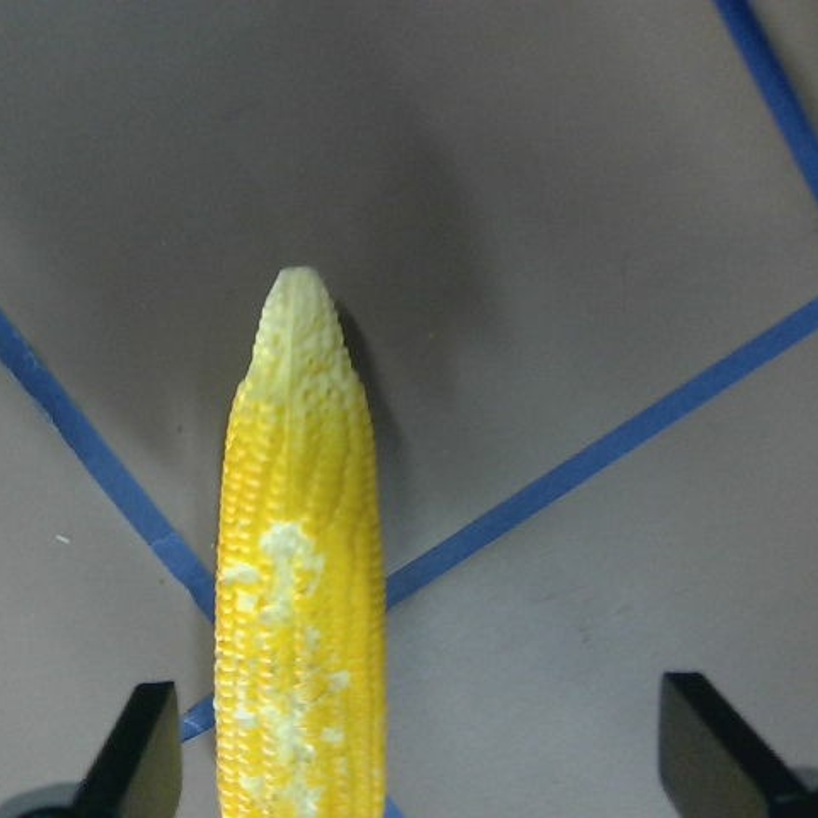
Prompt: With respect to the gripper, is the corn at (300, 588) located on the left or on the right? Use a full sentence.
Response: Aligning the TCP with the corn at (300, 588) requires a shift to the left.

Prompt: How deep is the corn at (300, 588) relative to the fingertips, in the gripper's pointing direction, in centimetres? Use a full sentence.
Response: Counting only the direction the gripper points, the corn at (300, 588) is ahead of the jaw tips by 5.6 centimetres.

